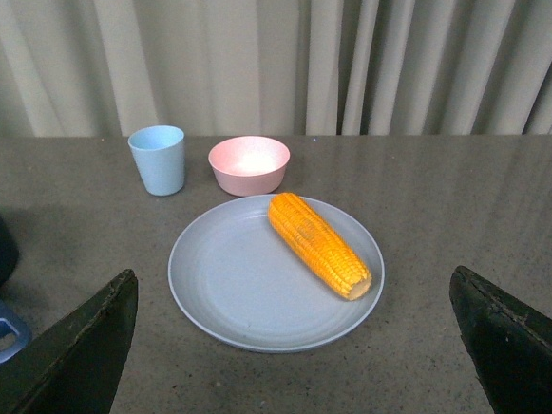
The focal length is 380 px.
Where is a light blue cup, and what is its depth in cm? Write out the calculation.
Position in the image: (157, 170)
Edges: (156, 126), (156, 195)
Span in pixels = 195 − 126 = 69 px
Real span ≈ 10.4 cm
Distance from the camera = focal length × real span / span in pixels = 380 × 10.4 / 69 = 57.3 cm
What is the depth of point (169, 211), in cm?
52.9
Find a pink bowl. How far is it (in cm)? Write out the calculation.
Position in the image: (249, 164)
Edges: (213, 170), (288, 160)
Span in pixels = √((288 − 213)² + (170 − 160)²) = 76 px
Real span ≈ 11.2 cm
Distance from the camera = focal length × real span / span in pixels = 380 × 11.2 / 76 = 56.0 cm
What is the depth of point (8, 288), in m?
0.412
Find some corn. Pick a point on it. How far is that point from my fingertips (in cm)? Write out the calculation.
Where the fingertips would meet: pixel (291, 278), depth ≈ 10.0 cm
Corn: pixel (306, 232), depth ≈ 40.8 cm
Ahead = object depth − fingertip depth = 40.8 − 10.0 = 30.8 cm
Right of the fingertips ≈ 4.0 cm
Down from the fingertips ≈ 1.9 cm
Total distance = √(ahead² + right² + down²) = √(30.8² + 4.0² + 1.9²) = 31.1 cm
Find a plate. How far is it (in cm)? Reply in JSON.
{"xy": [240, 284], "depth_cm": 40.5}
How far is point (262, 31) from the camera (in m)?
0.614
